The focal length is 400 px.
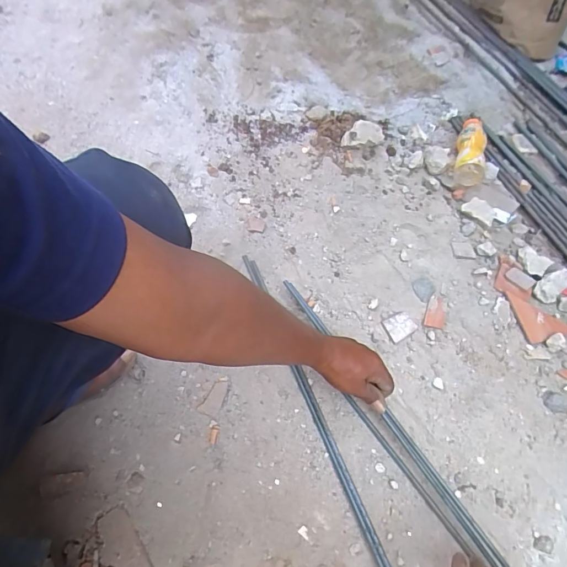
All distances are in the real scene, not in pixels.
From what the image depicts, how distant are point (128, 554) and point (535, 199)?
37.80 inches

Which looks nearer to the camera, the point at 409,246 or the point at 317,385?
the point at 317,385

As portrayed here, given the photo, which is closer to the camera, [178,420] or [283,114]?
[178,420]

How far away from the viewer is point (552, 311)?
0.74 metres

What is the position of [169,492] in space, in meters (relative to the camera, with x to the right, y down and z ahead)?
(-0.164, 0.300, 0.583)

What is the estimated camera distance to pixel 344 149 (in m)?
0.84

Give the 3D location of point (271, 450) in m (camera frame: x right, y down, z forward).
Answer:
(-0.019, 0.250, 0.606)

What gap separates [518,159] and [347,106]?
39.6 centimetres

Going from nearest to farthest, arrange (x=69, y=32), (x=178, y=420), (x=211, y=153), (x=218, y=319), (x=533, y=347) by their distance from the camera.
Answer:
(x=218, y=319) < (x=178, y=420) < (x=533, y=347) < (x=211, y=153) < (x=69, y=32)

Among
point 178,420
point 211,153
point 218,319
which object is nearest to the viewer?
point 218,319

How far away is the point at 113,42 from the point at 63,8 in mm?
185

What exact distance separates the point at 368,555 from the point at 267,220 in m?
0.56

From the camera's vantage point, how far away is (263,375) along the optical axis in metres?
0.65

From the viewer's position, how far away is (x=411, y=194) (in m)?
0.83

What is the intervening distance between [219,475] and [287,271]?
347 mm

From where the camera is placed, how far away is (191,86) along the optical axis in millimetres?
928

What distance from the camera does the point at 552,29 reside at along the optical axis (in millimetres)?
978

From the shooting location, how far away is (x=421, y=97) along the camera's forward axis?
3.180 ft

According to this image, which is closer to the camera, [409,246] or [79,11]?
[409,246]

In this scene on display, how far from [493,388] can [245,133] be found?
67.5 cm

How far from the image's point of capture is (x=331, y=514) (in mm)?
569

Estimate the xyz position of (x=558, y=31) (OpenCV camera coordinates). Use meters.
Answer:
(0.670, -0.615, 0.986)

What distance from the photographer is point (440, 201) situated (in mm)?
838
